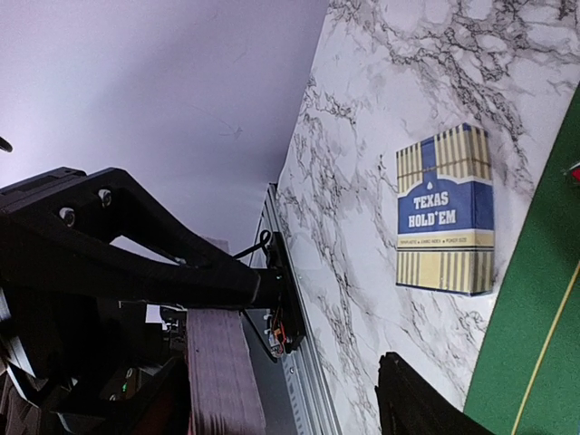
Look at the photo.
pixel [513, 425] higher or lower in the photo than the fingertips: lower
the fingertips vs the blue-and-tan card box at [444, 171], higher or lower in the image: lower
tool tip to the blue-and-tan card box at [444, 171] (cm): 13.3
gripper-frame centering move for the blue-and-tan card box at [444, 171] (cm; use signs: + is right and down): [8.9, -4.1]
